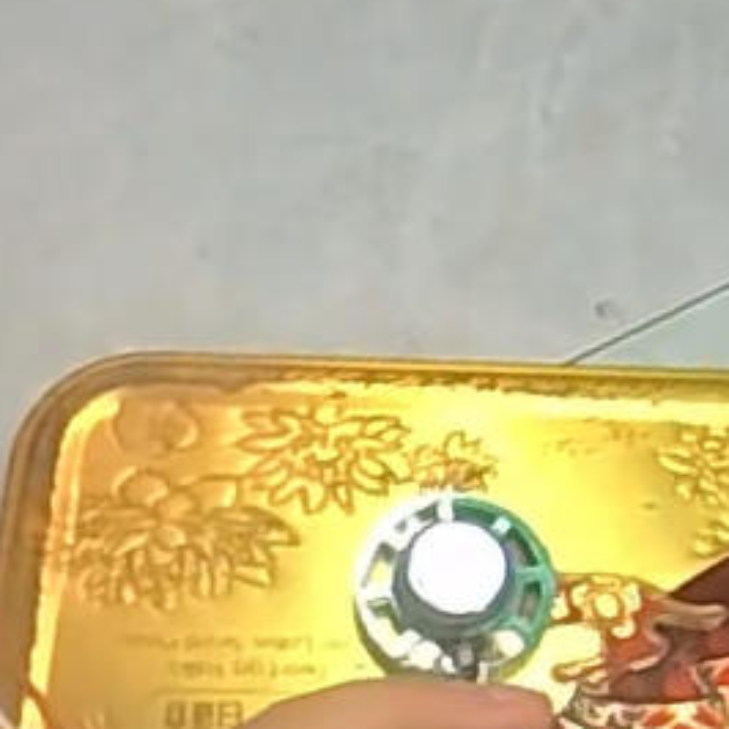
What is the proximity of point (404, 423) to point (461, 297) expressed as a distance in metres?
0.04

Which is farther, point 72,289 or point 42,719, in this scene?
point 72,289

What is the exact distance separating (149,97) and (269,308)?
51 millimetres

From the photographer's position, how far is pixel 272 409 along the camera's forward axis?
0.24 metres

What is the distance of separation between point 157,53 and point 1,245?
0.05 m

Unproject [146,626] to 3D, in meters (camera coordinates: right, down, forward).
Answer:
(-0.030, 0.036, 0.226)

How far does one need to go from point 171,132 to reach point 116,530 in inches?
3.35

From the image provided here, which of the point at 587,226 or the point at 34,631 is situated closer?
the point at 34,631

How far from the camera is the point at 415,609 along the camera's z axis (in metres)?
0.22

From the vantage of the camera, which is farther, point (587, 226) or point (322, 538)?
point (587, 226)

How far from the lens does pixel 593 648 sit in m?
0.22

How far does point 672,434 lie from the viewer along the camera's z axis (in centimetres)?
24.2

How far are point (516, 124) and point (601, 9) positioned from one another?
1.32 inches

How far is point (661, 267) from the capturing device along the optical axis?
0.899 feet

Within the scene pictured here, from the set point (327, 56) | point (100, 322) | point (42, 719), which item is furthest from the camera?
point (327, 56)

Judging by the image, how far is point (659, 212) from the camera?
11.06 inches

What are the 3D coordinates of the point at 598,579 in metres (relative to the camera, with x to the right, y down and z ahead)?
(0.033, 0.031, 0.228)

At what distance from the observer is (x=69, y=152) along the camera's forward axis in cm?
28.5

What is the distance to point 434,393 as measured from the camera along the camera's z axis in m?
0.24

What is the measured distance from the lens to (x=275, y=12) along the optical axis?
0.30 meters

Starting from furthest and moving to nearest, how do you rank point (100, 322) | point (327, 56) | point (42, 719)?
1. point (327, 56)
2. point (100, 322)
3. point (42, 719)

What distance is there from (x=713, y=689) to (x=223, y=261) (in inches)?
4.31

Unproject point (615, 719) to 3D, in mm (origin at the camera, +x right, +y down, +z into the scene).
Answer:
(34, 48, 218)
